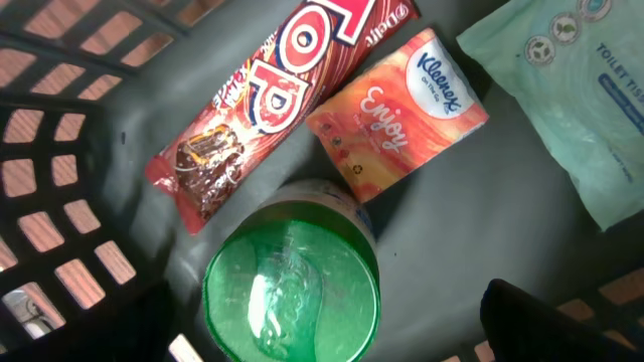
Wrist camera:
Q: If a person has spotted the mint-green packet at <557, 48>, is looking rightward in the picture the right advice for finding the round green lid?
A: no
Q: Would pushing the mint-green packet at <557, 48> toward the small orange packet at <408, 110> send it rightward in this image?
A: no
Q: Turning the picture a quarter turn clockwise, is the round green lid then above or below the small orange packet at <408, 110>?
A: above
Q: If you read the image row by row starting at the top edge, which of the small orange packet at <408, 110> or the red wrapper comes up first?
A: the red wrapper
